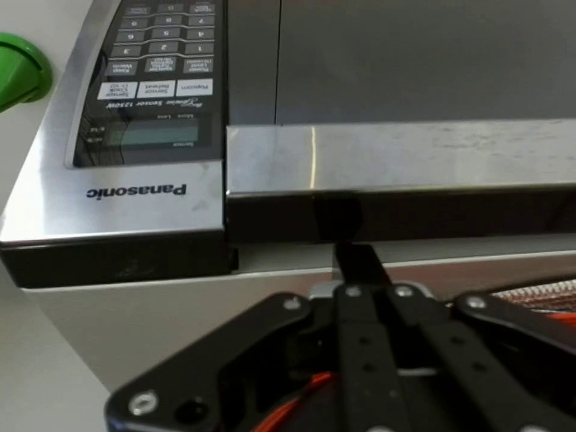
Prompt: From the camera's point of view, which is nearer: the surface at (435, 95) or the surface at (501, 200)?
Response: the surface at (501, 200)

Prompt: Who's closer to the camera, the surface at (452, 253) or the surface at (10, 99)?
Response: the surface at (452, 253)

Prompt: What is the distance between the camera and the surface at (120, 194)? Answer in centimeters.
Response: about 18 centimetres

